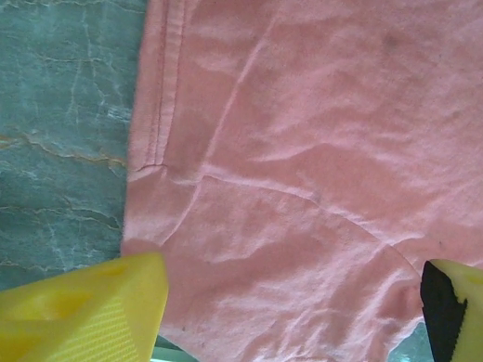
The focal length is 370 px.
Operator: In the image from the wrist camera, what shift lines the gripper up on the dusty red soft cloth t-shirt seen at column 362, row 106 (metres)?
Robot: 0.034 m right; 0.010 m up.
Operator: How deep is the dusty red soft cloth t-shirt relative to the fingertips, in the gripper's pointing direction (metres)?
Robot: 0.102 m.
